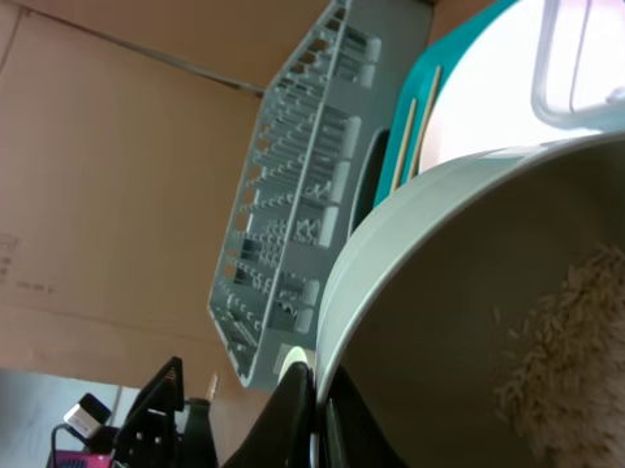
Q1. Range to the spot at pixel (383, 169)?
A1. Approximately 0.474 metres.

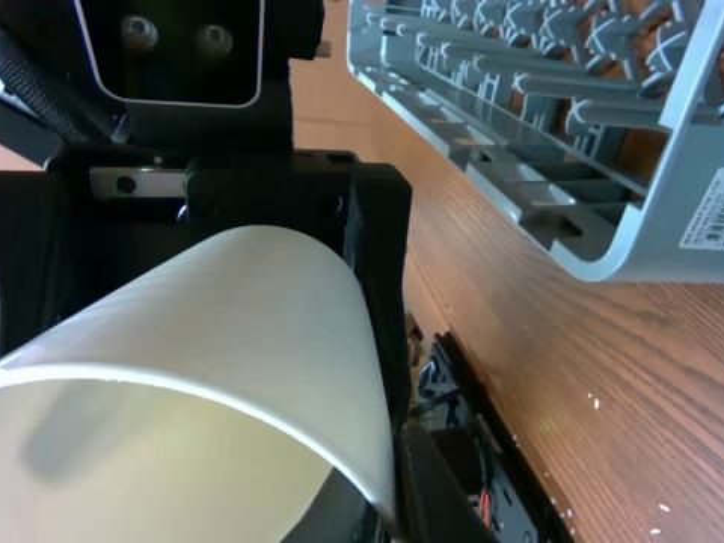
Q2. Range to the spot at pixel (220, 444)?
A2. Approximately 0.115 metres.

